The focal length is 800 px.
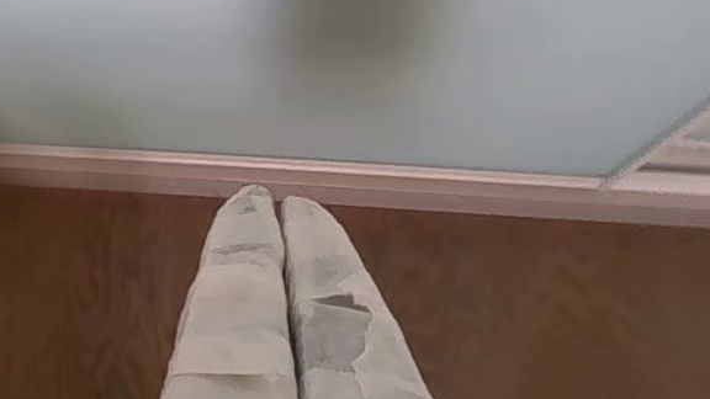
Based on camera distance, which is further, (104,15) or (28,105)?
(28,105)

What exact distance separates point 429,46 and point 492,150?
8.74 inches

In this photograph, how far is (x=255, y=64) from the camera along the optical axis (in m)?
0.60

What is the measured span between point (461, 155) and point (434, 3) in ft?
0.93

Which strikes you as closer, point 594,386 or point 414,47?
point 414,47

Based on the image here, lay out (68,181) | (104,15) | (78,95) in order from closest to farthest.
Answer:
(104,15) → (78,95) → (68,181)

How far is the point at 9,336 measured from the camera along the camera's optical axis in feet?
2.49

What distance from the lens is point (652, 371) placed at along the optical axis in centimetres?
89.0

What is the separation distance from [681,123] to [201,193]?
473 mm

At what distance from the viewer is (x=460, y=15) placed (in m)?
0.54

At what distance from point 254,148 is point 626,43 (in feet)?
1.13

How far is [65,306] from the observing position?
0.79 m

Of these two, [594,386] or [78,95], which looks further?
[594,386]

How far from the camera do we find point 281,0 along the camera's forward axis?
517 millimetres

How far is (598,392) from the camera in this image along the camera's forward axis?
2.865ft

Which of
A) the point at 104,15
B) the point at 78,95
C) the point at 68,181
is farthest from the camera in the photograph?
the point at 68,181

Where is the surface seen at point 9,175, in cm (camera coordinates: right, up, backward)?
(-38.7, 2.9, -83.1)

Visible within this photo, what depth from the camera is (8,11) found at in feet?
1.70

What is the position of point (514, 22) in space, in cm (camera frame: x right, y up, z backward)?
(9.9, 11.4, -55.0)

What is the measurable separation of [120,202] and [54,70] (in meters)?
0.28

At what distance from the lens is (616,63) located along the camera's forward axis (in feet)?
2.00

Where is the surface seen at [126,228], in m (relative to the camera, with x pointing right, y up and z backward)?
(-0.259, -0.032, -0.860)

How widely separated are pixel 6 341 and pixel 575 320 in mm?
616
